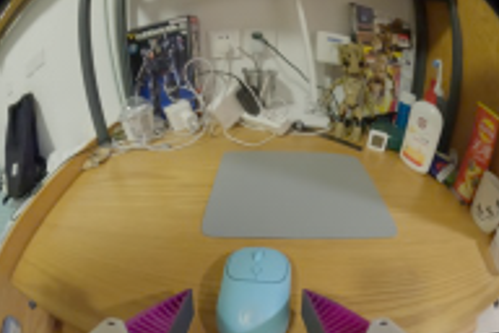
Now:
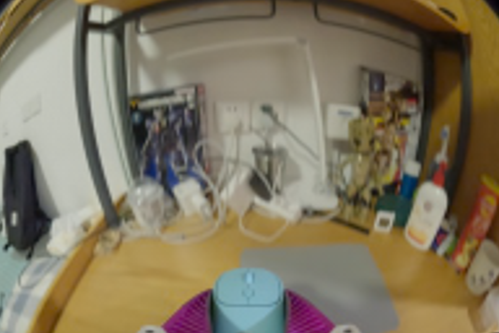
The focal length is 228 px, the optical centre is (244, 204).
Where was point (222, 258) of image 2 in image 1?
[204, 160]
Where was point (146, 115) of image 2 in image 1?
[142, 45]
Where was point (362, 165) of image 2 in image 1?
[353, 85]
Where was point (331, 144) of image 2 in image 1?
[322, 70]
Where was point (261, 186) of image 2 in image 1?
[248, 97]
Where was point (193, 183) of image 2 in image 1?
[184, 102]
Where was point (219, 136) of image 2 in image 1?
[212, 62]
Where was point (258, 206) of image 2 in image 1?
[247, 122]
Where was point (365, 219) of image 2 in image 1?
[357, 138]
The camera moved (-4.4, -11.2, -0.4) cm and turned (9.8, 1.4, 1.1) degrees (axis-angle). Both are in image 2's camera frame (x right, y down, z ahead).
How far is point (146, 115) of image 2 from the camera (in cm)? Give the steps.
Same point in image 1: (142, 45)
Lens distortion: too large to triangulate
Depth by eye ≈ 49.7 cm
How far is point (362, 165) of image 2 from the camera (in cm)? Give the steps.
Same point in image 1: (353, 85)
Lens distortion: too large to triangulate
Depth by eye ≈ 49.4 cm
